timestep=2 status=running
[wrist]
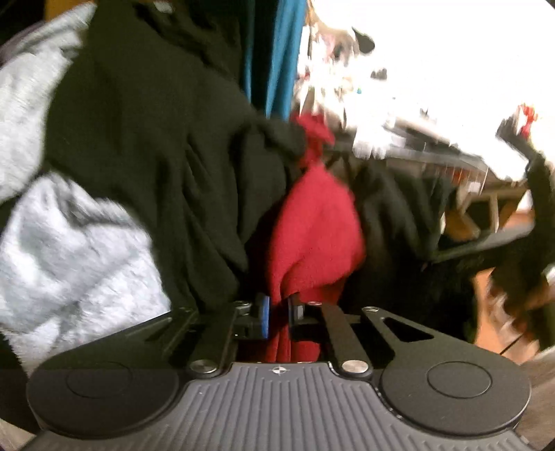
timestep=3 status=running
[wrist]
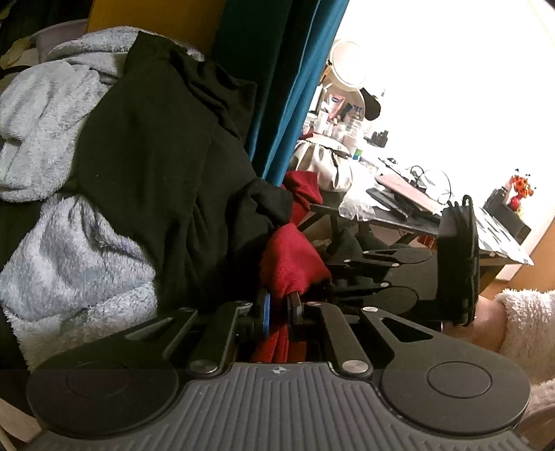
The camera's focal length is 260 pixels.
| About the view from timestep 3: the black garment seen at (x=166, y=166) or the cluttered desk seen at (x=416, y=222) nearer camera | The black garment. |
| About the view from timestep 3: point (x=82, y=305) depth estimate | 5.7 in. |
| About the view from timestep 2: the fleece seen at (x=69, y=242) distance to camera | 4.7 in. |
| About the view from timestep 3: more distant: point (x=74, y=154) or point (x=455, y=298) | Point (x=74, y=154). |
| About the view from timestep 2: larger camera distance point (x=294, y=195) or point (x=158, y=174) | Point (x=294, y=195). |
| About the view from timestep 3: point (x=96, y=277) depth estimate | 6.0 in. |
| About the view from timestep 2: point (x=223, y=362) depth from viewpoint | 2.3 in. |
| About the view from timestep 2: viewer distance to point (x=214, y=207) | 6.4 in. |
